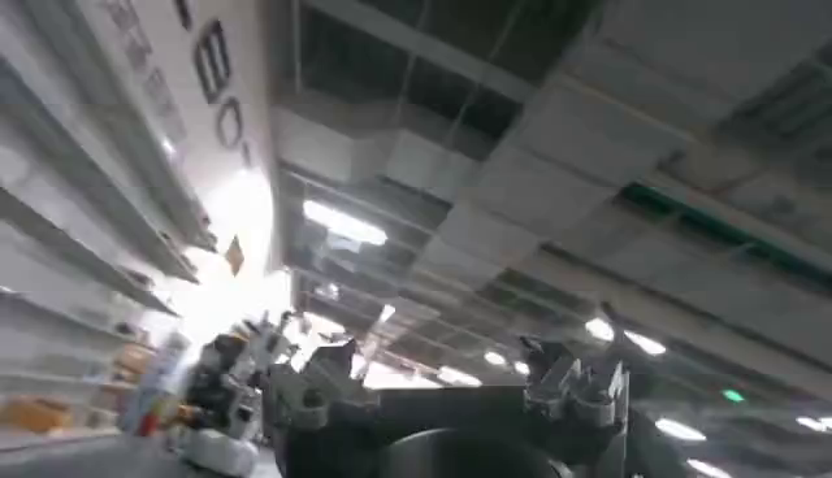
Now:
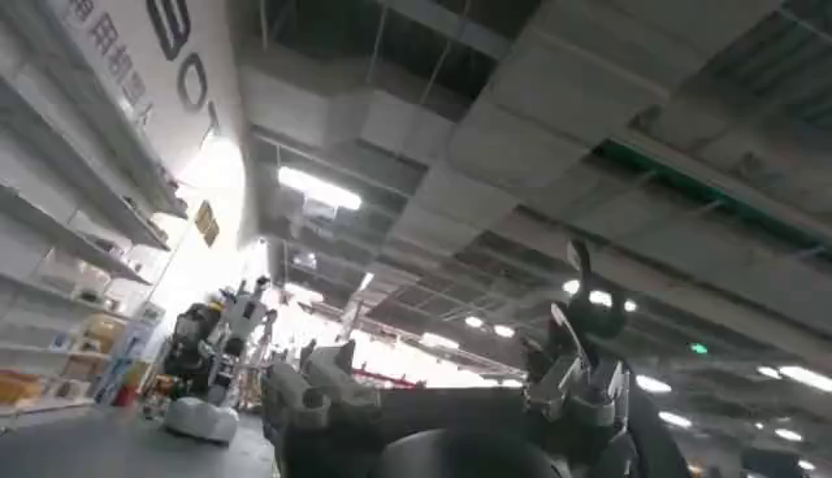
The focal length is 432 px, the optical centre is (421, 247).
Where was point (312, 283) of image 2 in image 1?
[333, 315]
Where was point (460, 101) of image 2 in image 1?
[485, 143]
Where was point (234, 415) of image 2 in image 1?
[253, 449]
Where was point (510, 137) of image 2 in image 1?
[534, 178]
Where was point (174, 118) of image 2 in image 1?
[210, 157]
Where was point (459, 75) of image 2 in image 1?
[484, 117]
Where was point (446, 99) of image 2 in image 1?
[470, 140]
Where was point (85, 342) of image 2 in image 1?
[115, 373]
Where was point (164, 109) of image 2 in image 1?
[201, 149]
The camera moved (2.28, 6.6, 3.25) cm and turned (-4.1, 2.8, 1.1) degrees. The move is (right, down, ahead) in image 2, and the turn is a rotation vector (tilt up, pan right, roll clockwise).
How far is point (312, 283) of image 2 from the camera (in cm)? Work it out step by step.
Match in image 1: (333, 315)
Lens distortion: small
With the camera's turn undone = (333, 315) rotated by (4.1, -2.8, -1.1) degrees = (313, 286)
Disparity in y = 286 − 283 = 3 px, too small to triangulate
Depth by eye ≈ 960.3 cm
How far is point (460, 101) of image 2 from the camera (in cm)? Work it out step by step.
Match in image 1: (485, 143)
Lens distortion: small
With the camera's turn undone = (485, 143) rotated by (4.1, -2.8, -1.1) degrees = (462, 109)
Disparity in y = 109 − 101 = 8 px, too small to triangulate
Depth by eye ≈ 489.9 cm
